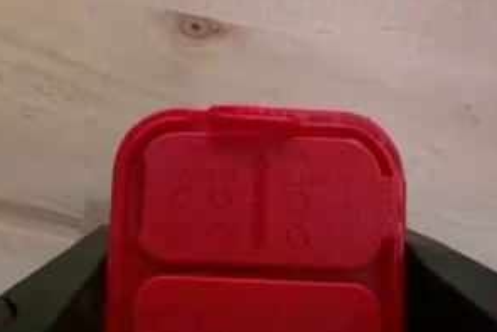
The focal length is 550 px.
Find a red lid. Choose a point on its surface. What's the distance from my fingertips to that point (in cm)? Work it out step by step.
Where the fingertips would meet: at (258, 255), depth ≈ 10.9 cm
Red lid: at (256, 322), depth ≈ 8.4 cm
Ahead = object depth − fingertip depth = 8.4 − 10.9 = -2.5 cm
Right of the fingertips ≈ -0.3 cm
Down from the fingertips ≈ 0.6 cm
Straight-line distance = √(ahead² + right² + down²) = √((-2.5)² + (-0.3)² + 0.6²) = 2.6 cm
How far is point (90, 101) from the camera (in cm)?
17.5
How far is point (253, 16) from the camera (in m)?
0.179
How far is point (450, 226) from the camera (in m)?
0.166
